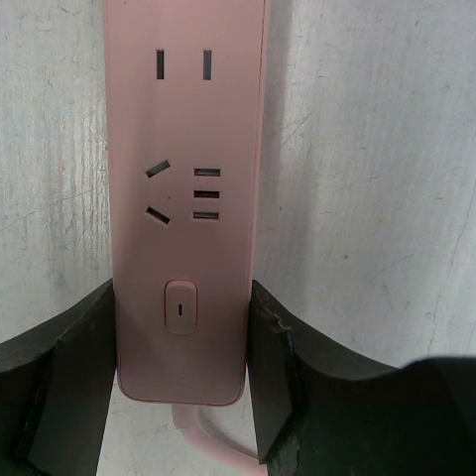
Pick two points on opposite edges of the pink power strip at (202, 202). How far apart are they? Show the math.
Actual size: about 4.2 cm
Edge pixels: (111, 202), (255, 202)
Apparent size = 255 - 111 = 144 px
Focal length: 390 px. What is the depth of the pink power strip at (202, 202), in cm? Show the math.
Depth = focal length * actual size / apparent size = 390 * 4.2 / 144 = 11.4 cm
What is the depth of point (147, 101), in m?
0.107
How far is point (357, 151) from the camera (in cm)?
13.3
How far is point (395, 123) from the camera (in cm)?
13.0
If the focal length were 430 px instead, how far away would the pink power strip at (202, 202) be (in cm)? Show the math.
Depth = focal length * actual size / apparent size = 430 * 4.2 / 144 = 12.5 cm
